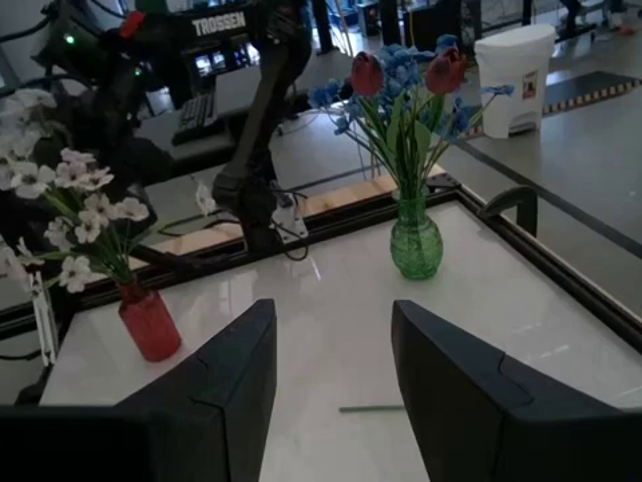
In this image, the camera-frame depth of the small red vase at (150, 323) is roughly 58.0 cm.
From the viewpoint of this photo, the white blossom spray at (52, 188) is 43.8 cm away.
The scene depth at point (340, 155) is 321.9 cm.
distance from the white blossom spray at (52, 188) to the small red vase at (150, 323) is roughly 22.6 cm
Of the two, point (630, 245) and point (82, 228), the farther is point (630, 245).
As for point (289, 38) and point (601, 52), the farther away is point (601, 52).
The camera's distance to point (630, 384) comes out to 44.7 cm.
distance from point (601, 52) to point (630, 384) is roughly 470.9 cm
